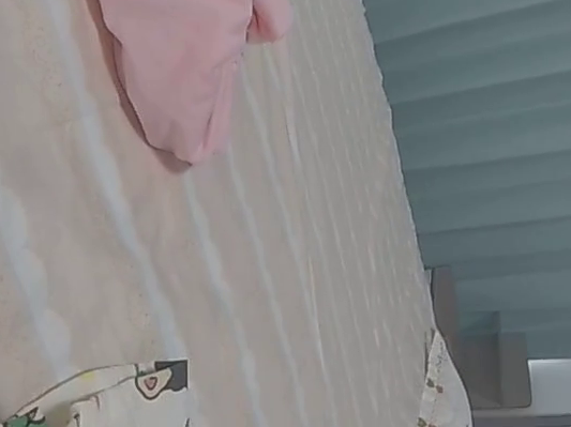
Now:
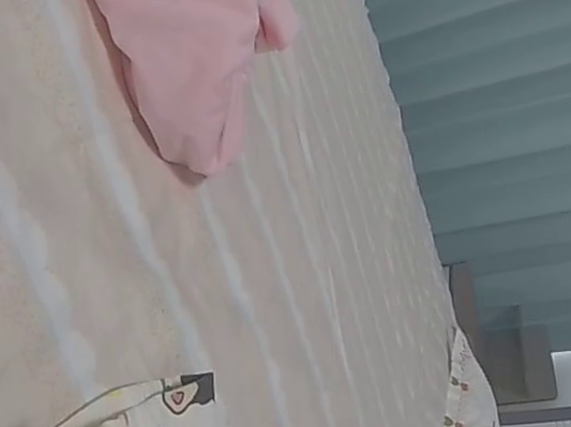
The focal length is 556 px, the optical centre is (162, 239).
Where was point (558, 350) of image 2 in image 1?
[535, 358]
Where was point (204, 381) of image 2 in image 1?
[177, 368]
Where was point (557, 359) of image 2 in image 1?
[533, 366]
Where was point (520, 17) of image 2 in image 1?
[516, 26]
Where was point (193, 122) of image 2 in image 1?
[180, 109]
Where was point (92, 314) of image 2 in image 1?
[69, 294]
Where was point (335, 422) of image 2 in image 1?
[308, 416]
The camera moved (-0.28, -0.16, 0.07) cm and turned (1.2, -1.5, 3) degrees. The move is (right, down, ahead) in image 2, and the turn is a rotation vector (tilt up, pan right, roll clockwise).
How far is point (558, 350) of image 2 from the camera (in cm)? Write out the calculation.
Same point in image 1: (535, 358)
Lens distortion: too large to triangulate
Depth ~ 154.6 cm
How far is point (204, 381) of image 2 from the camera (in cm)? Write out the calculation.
Same point in image 1: (177, 368)
Lens distortion: small
With the camera's turn undone = (177, 368) rotated by (-1.2, 1.5, -3) degrees = (199, 379)
Disparity in x = 199 - 204 = -5 px, too small to triangulate
Depth ~ 29.4 cm
